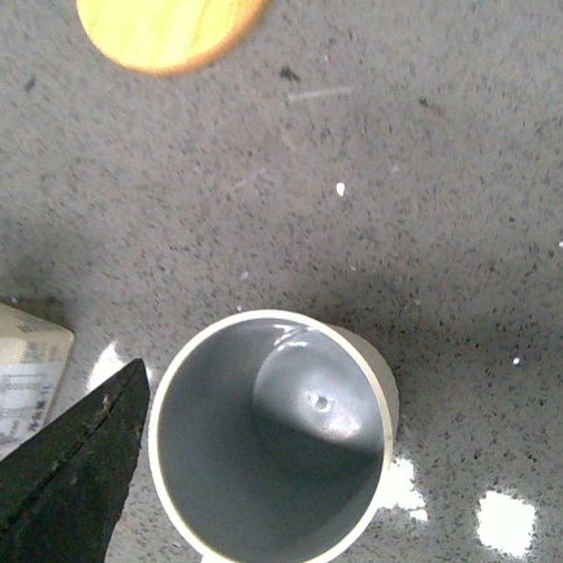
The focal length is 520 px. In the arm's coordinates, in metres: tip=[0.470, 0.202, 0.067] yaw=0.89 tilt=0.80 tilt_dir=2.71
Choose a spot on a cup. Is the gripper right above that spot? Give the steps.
Cup: pixel (273, 423)
Going straight down, the gripper lands at: (385, 378)
Gap right in the image ~ -0.065 m
Gap up in the image ~ -0.021 m
Image right, in the arm's axes = (cos(yaw), sin(yaw)) = (cos(0.89), sin(0.89)) = (0.629, 0.777)
Image up, in the arm's axes = (-sin(yaw), cos(yaw)) = (-0.777, 0.629)
Move = gap right * image right + gap up * image up = -0.065 * (0.629, 0.777) + (-0.021) * (-0.777, 0.629) = (-0.025, -0.064) m
Goal = tip + move = (0.470, 0.202) + (-0.025, -0.064) = (0.445, 0.138) m
Length of the move = sqrt((-0.025)**2 + (-0.064)**2) = 0.069 m
Lined up (within 0.02 m)? 0.069 >= 0.02, so no
